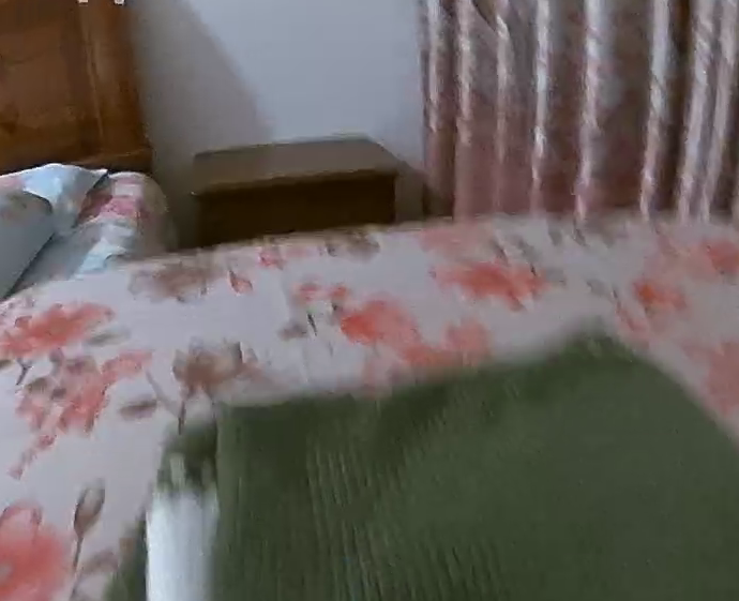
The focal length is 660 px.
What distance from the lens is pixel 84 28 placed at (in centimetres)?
145.2

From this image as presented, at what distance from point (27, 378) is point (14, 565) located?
15.1 centimetres

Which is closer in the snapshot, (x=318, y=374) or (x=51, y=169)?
(x=318, y=374)

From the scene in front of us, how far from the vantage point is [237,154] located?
65.92 inches

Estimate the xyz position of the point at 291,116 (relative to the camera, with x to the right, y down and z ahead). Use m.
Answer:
(-0.195, -0.504, 1.733)

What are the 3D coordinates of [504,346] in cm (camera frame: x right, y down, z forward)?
(7.5, 2.3, 35.9)

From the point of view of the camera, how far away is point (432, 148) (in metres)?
1.55

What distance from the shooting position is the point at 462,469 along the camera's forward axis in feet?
0.58

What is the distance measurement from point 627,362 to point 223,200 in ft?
4.31

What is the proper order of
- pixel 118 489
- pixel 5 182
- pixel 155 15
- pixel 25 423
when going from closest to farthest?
pixel 118 489, pixel 25 423, pixel 5 182, pixel 155 15

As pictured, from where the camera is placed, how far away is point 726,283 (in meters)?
0.45

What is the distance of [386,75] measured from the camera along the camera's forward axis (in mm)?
1720

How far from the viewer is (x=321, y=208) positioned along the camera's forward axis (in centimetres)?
150.1

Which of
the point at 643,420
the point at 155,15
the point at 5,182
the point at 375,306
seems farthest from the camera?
the point at 155,15

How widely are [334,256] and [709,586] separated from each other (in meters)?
0.37

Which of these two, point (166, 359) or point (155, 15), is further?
point (155, 15)

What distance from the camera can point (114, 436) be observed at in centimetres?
29.3

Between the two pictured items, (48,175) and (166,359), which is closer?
(166,359)

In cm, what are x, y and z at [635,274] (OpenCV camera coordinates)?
(19.0, -2.6, 45.0)

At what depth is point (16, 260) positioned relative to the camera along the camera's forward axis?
969 millimetres

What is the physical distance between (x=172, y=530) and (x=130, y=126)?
159.7 centimetres

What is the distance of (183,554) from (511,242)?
1.289 feet

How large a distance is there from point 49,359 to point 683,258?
1.510ft
